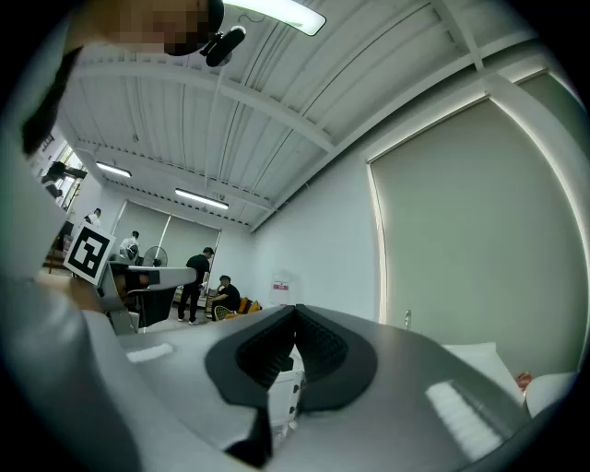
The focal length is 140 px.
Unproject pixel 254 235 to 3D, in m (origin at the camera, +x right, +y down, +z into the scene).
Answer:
(-1.368, -0.012, 4.412)

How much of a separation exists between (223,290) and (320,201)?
9.585 feet

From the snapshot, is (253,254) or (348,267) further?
(253,254)

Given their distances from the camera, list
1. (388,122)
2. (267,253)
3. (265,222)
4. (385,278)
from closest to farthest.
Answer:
(385,278) < (388,122) < (267,253) < (265,222)

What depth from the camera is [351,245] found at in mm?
1204

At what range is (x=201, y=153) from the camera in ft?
6.021

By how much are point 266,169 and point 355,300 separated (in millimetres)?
2231

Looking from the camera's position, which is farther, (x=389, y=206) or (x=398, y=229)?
(x=389, y=206)

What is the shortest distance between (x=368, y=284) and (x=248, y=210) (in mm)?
3344

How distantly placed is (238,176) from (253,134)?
3.209 feet

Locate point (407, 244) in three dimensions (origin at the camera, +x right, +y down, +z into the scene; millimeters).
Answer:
(860, 69, 916)

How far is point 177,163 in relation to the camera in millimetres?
1972

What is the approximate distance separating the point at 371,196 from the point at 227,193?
2.565 meters

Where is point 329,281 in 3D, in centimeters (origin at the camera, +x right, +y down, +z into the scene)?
(31.4, 44.3, 129.3)

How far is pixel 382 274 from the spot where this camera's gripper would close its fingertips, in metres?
1.148

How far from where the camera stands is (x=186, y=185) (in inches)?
104.33

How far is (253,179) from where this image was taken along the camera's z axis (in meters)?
2.416

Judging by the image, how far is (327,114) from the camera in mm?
1264

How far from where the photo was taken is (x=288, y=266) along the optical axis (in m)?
2.050

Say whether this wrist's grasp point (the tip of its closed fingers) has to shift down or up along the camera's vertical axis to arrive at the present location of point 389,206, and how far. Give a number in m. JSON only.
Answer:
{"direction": "up", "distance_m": 0.328}

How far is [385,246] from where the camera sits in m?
1.074

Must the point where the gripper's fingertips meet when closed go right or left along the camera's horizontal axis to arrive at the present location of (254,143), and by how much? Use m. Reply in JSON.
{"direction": "left", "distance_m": 0.586}

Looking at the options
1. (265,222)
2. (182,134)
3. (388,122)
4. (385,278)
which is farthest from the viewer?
(265,222)

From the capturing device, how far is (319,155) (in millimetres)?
1777

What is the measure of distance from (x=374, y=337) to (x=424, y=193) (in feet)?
4.388

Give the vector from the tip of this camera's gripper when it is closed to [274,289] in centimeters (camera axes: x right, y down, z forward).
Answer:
(-27.6, 61.8, 154.6)

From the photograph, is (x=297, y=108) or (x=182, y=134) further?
(x=182, y=134)
